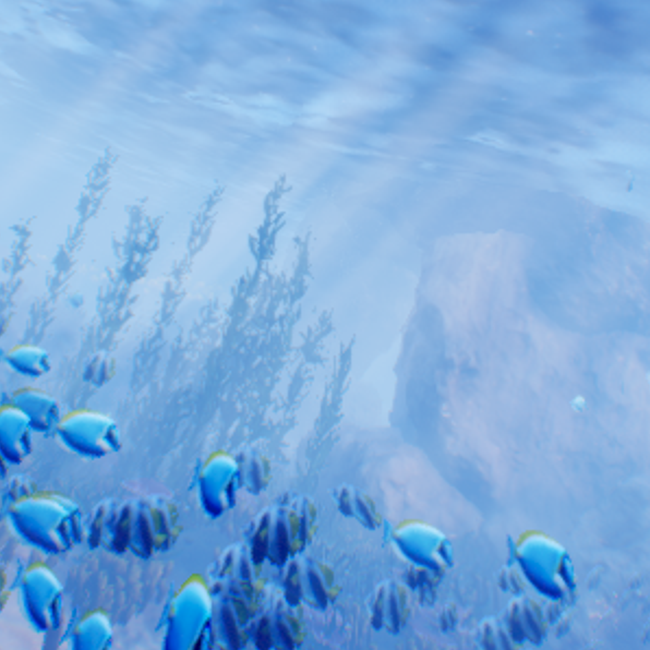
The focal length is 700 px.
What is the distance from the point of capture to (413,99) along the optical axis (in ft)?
64.3

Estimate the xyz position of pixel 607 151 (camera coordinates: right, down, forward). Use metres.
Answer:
(7.96, -4.93, 18.88)

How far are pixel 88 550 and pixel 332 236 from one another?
24.6 metres

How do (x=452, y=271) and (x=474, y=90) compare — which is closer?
(x=474, y=90)

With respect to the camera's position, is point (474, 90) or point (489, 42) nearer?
point (489, 42)

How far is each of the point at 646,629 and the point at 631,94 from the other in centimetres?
1046

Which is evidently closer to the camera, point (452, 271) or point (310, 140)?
point (452, 271)

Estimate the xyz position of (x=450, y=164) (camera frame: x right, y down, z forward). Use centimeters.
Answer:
(465, -601, 2501)

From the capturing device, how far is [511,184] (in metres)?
25.0

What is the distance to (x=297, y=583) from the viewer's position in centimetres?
750

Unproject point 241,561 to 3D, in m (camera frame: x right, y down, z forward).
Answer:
(-0.81, 2.20, 7.46)

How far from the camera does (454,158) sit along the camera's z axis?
24049 mm

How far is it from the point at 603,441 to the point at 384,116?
39.5 ft

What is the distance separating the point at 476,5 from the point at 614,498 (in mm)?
12867

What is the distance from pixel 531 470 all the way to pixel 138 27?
18.1m

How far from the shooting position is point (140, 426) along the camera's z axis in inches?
700

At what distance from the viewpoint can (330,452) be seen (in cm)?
2151

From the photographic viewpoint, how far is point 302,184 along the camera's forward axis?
37.7 m

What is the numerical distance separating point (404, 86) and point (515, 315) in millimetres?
8439

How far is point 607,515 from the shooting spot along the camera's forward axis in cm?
1864

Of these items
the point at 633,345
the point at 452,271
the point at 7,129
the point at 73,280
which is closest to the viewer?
the point at 452,271

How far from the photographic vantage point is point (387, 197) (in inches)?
1151

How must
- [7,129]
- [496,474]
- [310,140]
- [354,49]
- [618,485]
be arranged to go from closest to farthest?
1. [354,49]
2. [618,485]
3. [496,474]
4. [310,140]
5. [7,129]
